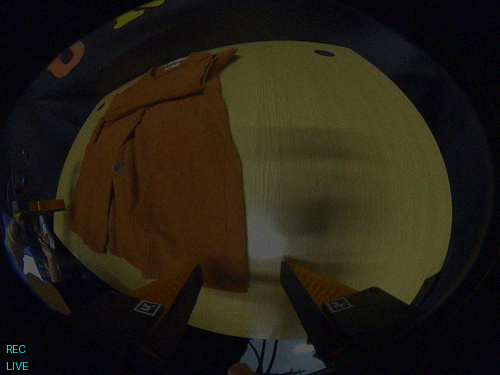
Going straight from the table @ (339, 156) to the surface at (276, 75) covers twenty-two centimetres.
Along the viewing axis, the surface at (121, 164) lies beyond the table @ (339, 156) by four centimetres.
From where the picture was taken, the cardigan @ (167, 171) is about twenty-one centimetres away.
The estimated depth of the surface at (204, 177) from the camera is twenty centimetres.
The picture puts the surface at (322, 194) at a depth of seventeen centimetres.
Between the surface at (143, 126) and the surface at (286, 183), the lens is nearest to the surface at (286, 183).
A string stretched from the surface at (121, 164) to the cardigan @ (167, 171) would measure ten centimetres.
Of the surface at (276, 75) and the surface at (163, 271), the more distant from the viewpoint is the surface at (276, 75).
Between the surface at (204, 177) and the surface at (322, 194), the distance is fourteen centimetres.
